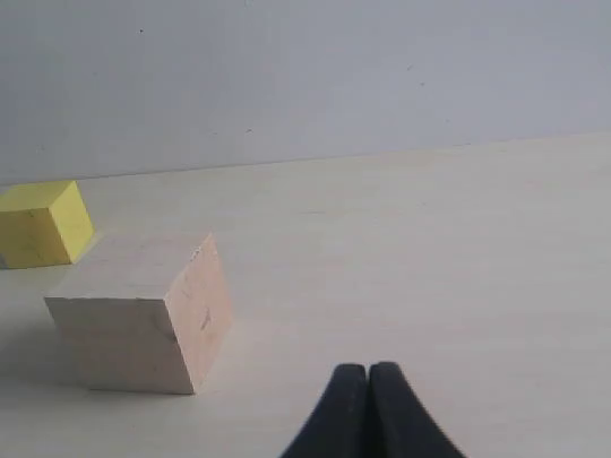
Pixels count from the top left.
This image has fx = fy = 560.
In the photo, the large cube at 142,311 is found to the left of the gripper.
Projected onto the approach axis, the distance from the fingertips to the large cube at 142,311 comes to 19.4 cm.
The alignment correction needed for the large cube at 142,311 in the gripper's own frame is 12.7 cm left and 7.5 cm down.
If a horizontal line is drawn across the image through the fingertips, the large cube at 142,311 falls above it.
